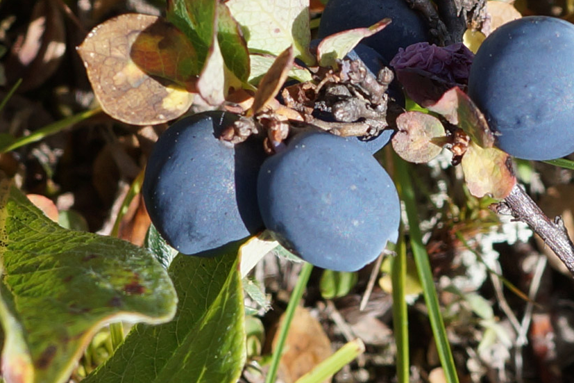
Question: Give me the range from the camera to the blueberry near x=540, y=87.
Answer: Looking through the camera, the blueberry near x=540, y=87 is about 6.7 centimeters away.

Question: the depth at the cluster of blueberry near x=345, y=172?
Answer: The distance from the camera to the cluster of blueberry near x=345, y=172 is 6.8 centimeters.

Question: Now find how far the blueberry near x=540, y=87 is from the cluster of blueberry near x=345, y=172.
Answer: The cluster of blueberry near x=345, y=172 and the blueberry near x=540, y=87 are 1.2 centimeters apart.

